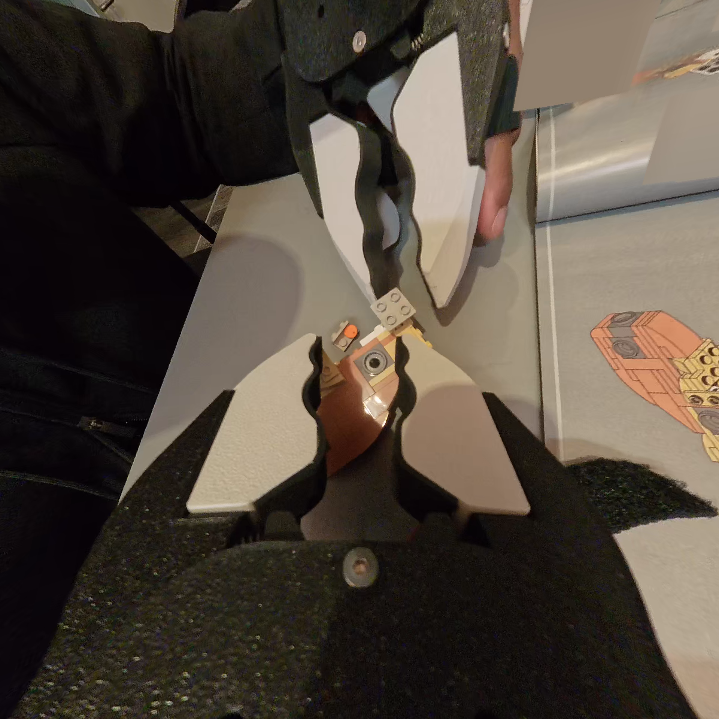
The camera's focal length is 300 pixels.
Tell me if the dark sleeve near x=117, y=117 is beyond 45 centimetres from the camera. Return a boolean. False
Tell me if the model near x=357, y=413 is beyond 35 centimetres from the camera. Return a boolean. False
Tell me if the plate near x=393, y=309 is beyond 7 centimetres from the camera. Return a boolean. True
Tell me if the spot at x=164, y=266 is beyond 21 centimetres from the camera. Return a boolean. True
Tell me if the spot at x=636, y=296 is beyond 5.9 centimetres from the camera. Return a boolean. True
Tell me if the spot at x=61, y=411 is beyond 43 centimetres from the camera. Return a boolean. False
